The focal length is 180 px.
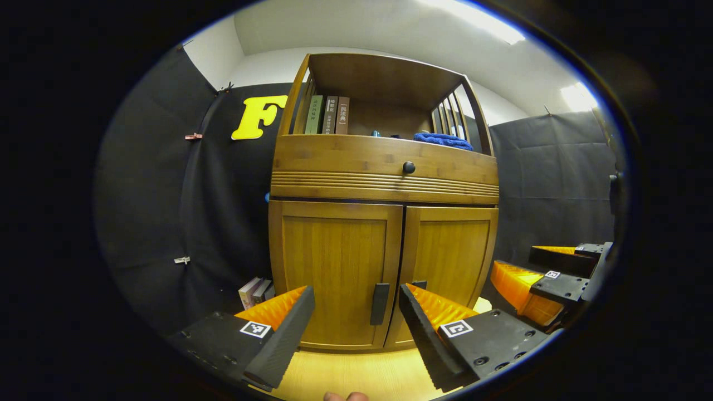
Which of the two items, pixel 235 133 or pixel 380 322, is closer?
pixel 380 322

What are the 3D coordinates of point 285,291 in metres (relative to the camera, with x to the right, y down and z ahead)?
(-0.160, 0.231, 0.343)

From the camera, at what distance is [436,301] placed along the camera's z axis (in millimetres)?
105

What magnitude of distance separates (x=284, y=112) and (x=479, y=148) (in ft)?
3.899

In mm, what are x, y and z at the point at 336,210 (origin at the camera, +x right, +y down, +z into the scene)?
(-36, 17, 349)

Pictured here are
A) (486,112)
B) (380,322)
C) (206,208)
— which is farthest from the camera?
(486,112)

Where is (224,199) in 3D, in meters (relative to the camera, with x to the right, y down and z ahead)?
(-0.647, -0.021, 0.712)

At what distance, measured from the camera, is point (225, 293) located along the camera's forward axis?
2.287ft

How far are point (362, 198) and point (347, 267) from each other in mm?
168

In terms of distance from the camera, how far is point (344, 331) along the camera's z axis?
362mm

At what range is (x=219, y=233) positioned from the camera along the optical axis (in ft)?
2.312

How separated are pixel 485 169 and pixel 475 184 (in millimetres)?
60

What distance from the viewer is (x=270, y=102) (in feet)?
2.493

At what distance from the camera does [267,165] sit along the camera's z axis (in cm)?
75.7

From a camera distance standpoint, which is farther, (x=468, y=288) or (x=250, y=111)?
(x=250, y=111)

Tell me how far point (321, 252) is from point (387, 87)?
758 millimetres

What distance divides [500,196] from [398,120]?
90.2 centimetres

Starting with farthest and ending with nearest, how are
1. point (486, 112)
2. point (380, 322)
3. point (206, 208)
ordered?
point (486, 112) > point (206, 208) > point (380, 322)

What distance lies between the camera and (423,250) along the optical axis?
0.361 m

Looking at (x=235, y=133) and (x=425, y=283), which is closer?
(x=425, y=283)

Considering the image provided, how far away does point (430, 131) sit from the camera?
2.549ft

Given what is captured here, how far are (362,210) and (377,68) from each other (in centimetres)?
61.0

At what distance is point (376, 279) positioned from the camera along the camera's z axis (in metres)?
0.361
